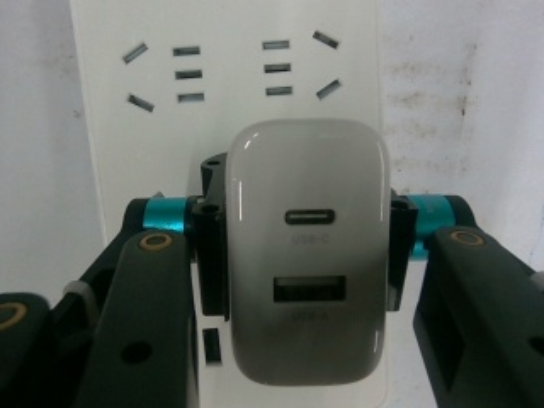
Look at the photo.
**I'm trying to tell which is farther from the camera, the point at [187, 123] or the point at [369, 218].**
the point at [187, 123]

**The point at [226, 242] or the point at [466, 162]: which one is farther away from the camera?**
the point at [466, 162]

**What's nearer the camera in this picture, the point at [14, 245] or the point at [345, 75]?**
the point at [345, 75]

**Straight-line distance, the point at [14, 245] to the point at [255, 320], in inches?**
approx. 4.4 inches

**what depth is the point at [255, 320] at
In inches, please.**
approx. 3.1 inches

